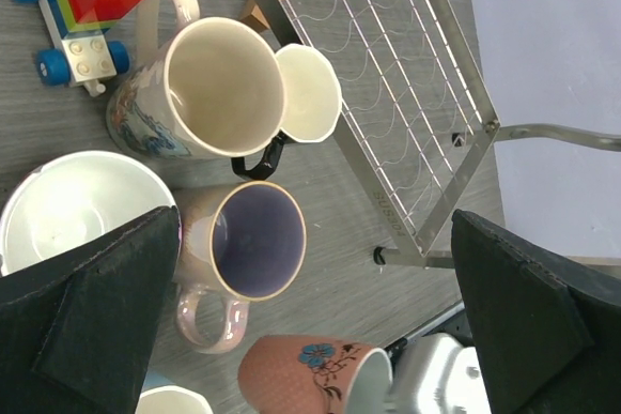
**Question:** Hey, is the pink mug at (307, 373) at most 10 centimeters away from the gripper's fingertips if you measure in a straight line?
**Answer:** No.

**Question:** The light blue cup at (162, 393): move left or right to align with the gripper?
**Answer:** right

